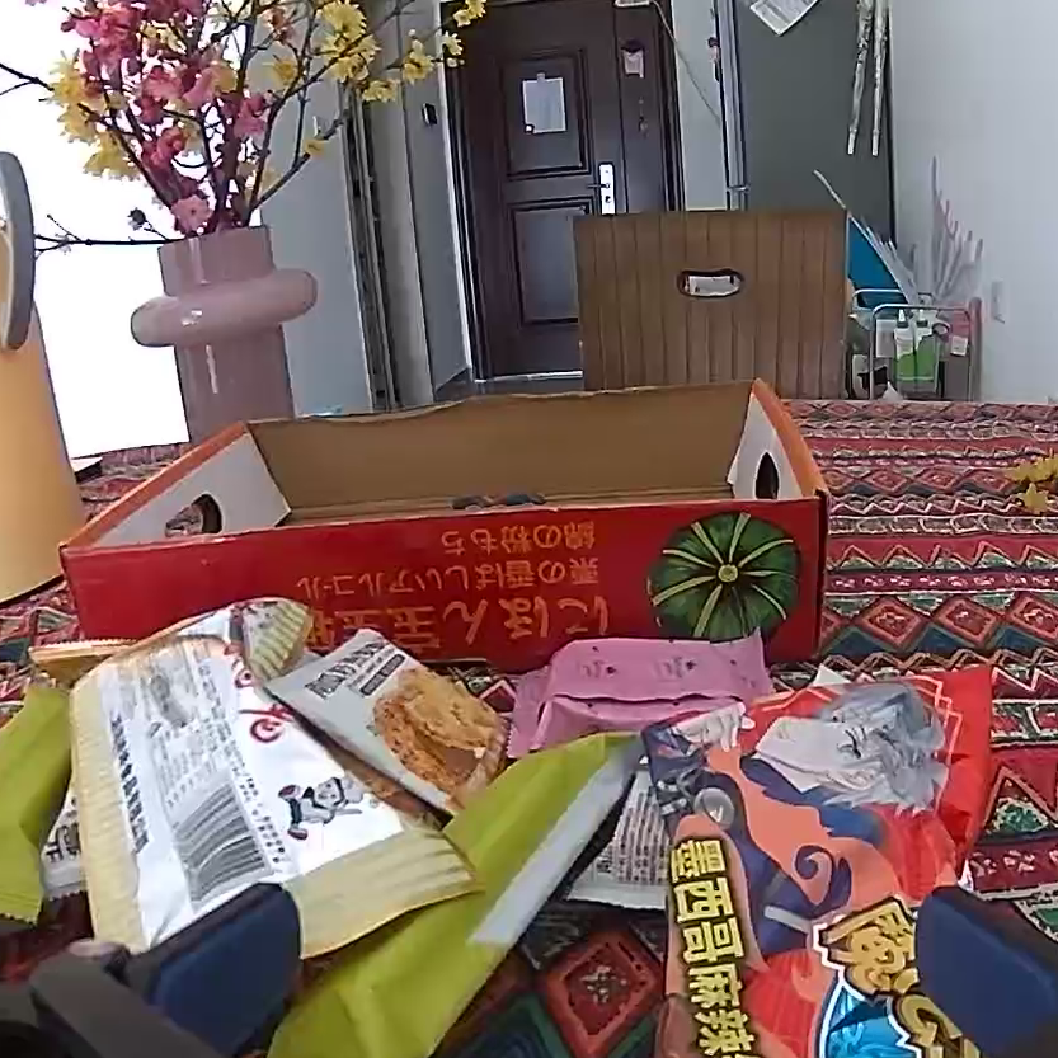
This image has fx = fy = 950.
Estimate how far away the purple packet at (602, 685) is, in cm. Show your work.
Physical size ≈ 9.3 cm
Edge pixels: (513, 706), (762, 650)
Size in pixels = √((762 - 513)² + (706 - 650)²) = 255 px
Depth = focal length · physical size / size in pixels = 950 · 9.3 / 255 = 34.6 cm
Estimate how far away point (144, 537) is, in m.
0.420
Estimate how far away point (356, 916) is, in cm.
19.8
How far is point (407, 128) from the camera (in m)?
3.598
